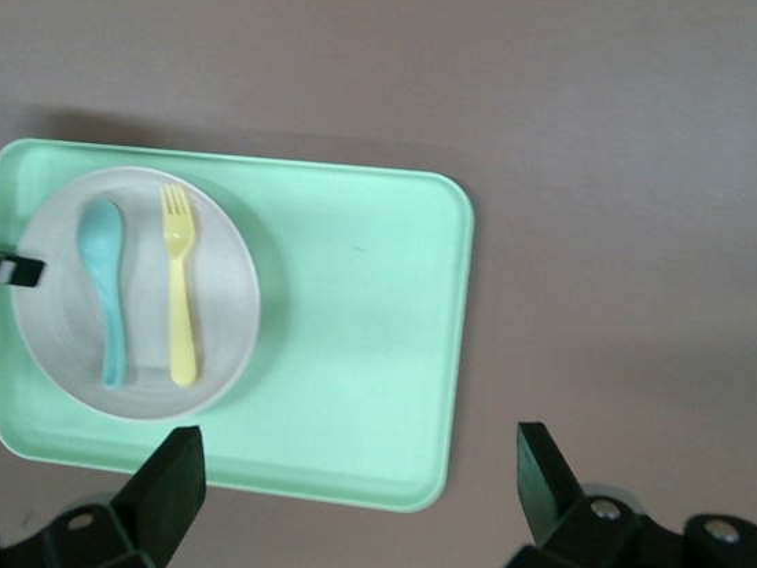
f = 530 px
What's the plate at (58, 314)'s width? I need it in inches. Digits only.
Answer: 7.4
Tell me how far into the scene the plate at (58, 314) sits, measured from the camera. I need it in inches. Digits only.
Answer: 16.5
